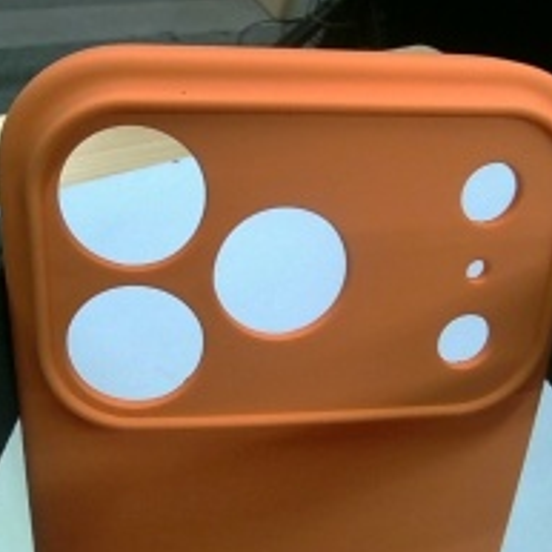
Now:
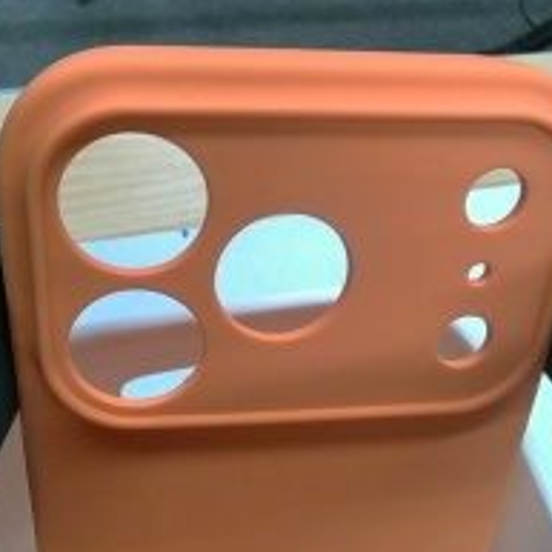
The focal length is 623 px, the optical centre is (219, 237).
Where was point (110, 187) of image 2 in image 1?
out of view
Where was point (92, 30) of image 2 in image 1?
out of view
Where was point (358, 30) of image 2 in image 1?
hidden
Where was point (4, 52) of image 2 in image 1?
out of view
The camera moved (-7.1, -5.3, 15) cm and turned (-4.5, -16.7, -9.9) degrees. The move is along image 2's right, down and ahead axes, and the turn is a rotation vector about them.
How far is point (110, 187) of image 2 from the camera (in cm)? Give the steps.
Match in image 1: out of view, so can't triangulate
Depth ≈ 27.4 cm
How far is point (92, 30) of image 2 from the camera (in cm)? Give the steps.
Match in image 1: out of view, so can't triangulate
Depth ≈ 133.1 cm
